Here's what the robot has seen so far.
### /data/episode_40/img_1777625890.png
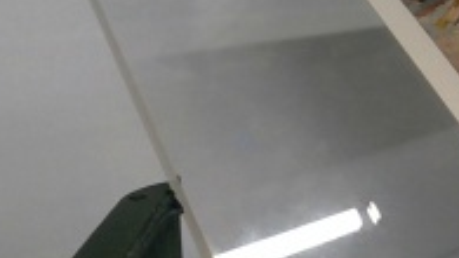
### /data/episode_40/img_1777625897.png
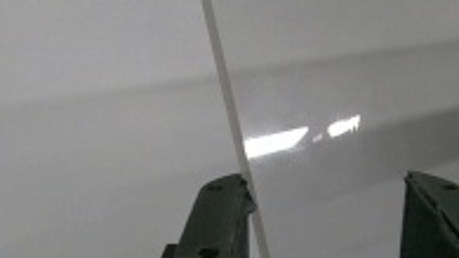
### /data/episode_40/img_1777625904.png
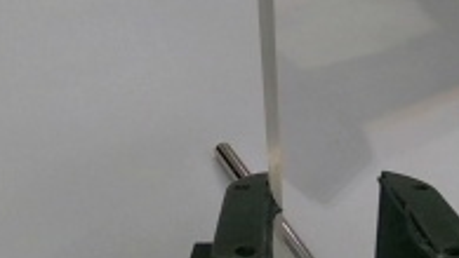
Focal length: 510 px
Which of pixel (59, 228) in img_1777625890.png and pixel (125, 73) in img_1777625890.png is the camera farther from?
For pixel (59, 228) in img_1777625890.png versus pixel (125, 73) in img_1777625890.png, the deeper object is pixel (125, 73) in img_1777625890.png.
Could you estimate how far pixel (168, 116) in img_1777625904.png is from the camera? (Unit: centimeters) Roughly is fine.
The depth at pixel (168, 116) in img_1777625904.png is 19 cm.
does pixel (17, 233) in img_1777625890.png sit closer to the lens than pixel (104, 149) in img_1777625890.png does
yep
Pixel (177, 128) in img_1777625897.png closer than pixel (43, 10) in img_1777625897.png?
yep
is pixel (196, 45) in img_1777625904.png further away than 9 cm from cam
yep
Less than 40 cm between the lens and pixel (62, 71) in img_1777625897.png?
yep
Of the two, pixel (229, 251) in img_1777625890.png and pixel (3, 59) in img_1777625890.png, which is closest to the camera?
Between pixel (229, 251) in img_1777625890.png and pixel (3, 59) in img_1777625890.png, the one closer to the camera is pixel (229, 251) in img_1777625890.png.
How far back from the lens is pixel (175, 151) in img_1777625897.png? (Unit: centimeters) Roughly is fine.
Looking through the camera, pixel (175, 151) in img_1777625897.png is about 21 cm away.
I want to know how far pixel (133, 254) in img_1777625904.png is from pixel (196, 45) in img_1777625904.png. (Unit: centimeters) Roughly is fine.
The direct distance between pixel (133, 254) in img_1777625904.png and pixel (196, 45) in img_1777625904.png works out to 9 cm.
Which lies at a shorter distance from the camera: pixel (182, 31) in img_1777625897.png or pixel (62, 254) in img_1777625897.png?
Of pixel (182, 31) in img_1777625897.png and pixel (62, 254) in img_1777625897.png, the shallower in depth is pixel (62, 254) in img_1777625897.png.
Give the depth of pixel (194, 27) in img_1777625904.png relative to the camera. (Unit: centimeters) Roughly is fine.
The depth of pixel (194, 27) in img_1777625904.png is 22 cm.
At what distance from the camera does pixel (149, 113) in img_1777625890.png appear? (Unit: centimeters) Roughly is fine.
The picture puts pixel (149, 113) in img_1777625890.png at a depth of 20 cm.
